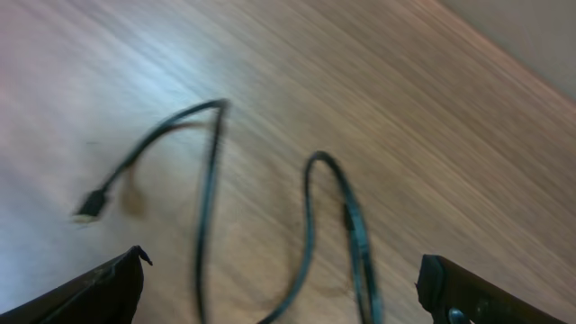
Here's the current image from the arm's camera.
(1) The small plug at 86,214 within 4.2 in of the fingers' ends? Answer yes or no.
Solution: No
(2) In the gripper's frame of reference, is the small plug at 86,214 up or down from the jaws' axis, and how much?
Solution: Down: 2.3 in
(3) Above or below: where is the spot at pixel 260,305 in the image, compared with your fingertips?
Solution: Below
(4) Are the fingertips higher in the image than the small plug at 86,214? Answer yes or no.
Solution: No
